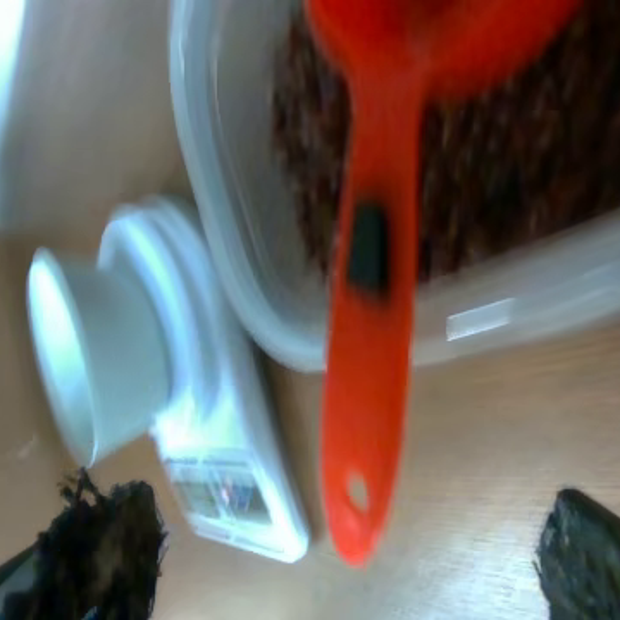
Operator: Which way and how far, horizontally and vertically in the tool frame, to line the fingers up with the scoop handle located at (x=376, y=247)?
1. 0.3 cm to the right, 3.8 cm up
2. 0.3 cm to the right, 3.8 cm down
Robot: 1.
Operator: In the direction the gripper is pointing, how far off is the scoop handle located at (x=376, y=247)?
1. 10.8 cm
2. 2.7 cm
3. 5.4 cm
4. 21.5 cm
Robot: 2.
